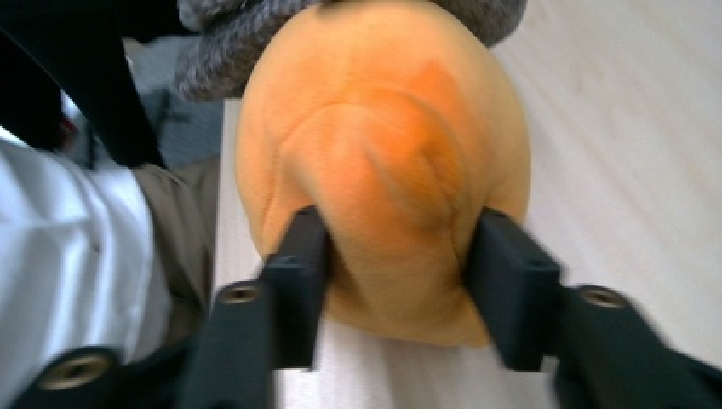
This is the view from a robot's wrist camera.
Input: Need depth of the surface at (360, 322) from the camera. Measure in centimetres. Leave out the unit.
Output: 10.2
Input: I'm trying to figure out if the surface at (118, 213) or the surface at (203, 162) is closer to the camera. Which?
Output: surface at (118, 213)
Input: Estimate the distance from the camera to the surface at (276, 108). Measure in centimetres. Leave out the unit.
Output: 11.3
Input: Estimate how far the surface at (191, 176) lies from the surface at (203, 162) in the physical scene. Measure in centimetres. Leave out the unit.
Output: 2.7
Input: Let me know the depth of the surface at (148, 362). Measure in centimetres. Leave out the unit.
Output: 6.0
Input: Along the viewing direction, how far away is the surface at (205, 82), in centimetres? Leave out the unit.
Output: 15.7
